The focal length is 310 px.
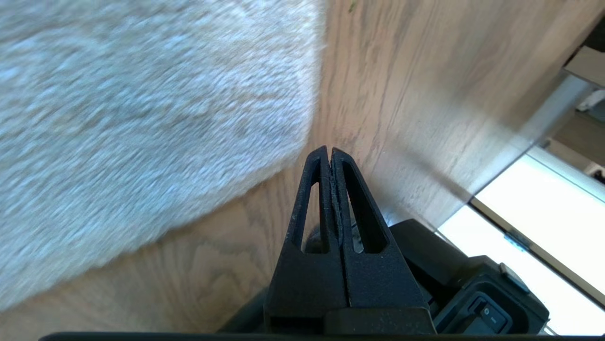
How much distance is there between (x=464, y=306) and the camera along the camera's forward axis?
342mm

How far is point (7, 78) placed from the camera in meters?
0.111

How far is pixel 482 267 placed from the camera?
361mm

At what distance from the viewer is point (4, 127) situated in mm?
118

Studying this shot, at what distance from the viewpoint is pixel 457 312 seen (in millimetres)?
339
